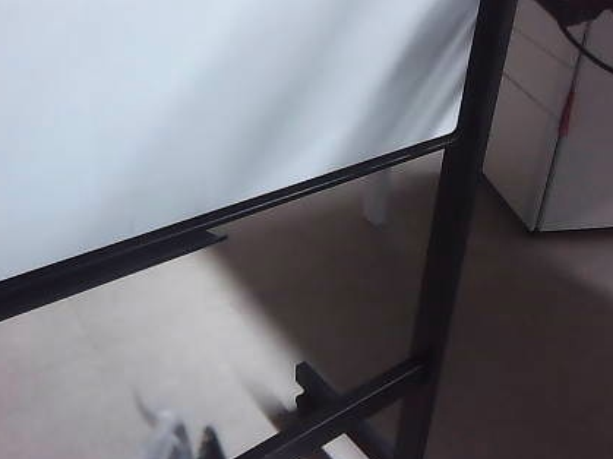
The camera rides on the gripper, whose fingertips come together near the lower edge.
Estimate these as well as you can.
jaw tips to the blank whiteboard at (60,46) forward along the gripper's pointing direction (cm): 35.3
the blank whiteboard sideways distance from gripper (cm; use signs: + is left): 11.8
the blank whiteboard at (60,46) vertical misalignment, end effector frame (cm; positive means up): -4.8
